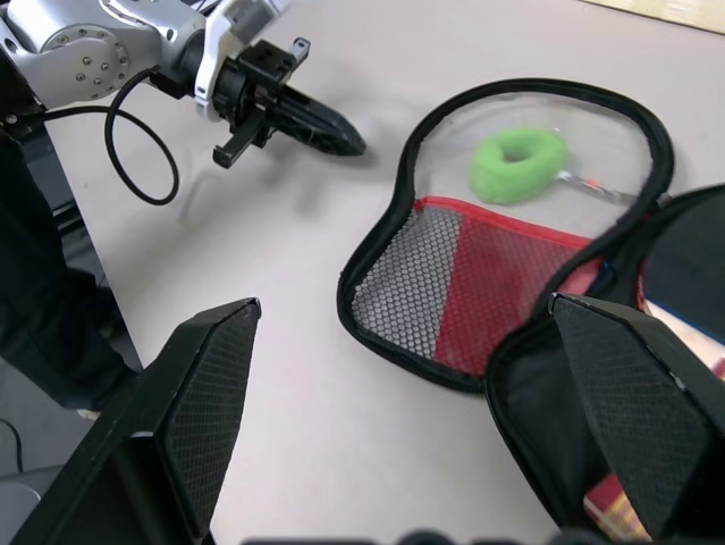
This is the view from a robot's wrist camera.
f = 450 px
Q1. Which one is less deep in the scene, the point at (698,342) or the point at (277,268)?
A1. The point at (698,342)

Q2. Are the camera and the point at (304,234) separated by more than 50 centimetres? Return a boolean.
A2. False

Q3. Need the farther of the point at (36,65) and the point at (641,154) from the camera.
A3. The point at (641,154)

Q4. how far away is the point at (513,354) from the camera in this shot
A4. 24 centimetres

Q5. Find the depth of the point at (368,326).
A5. 27 centimetres

